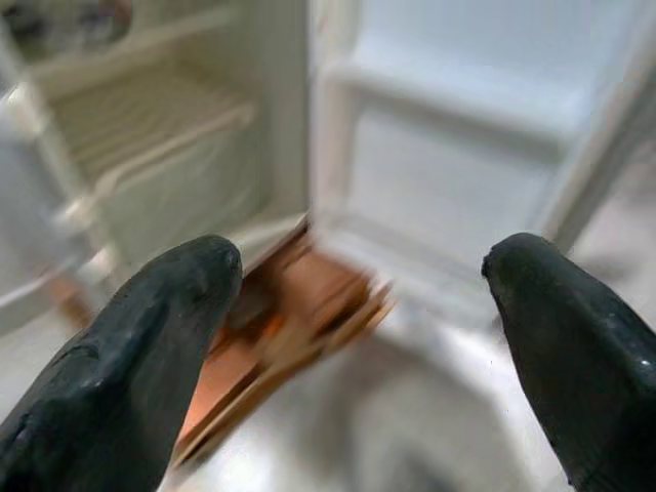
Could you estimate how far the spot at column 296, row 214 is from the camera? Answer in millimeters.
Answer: Approximately 830mm.
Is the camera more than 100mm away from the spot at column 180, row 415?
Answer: Nope.
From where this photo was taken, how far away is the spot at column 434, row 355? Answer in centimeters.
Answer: Approximately 92cm.
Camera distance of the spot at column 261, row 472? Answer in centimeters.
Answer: Approximately 77cm.
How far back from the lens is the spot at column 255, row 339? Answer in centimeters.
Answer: Approximately 89cm.
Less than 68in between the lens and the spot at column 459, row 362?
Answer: Yep.
